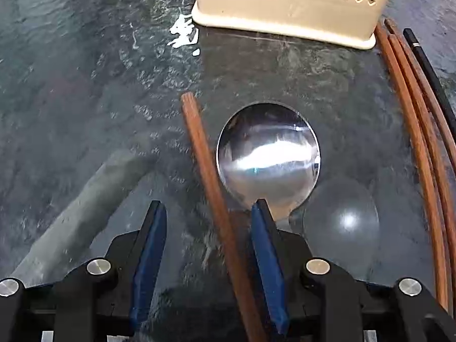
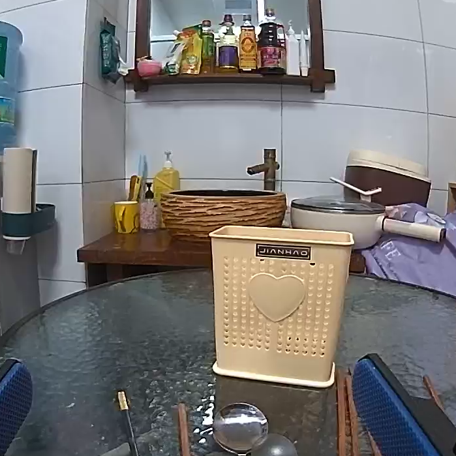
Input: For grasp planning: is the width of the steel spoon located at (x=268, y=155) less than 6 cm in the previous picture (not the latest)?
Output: yep
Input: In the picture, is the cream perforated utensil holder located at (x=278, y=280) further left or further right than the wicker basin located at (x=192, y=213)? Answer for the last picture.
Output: right
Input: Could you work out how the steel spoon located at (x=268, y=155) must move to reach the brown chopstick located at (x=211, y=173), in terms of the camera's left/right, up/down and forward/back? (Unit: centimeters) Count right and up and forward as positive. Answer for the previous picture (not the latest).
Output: (-2.3, -0.9, 1.6)
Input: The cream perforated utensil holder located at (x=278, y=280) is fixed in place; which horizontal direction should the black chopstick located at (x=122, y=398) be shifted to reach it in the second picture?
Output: right
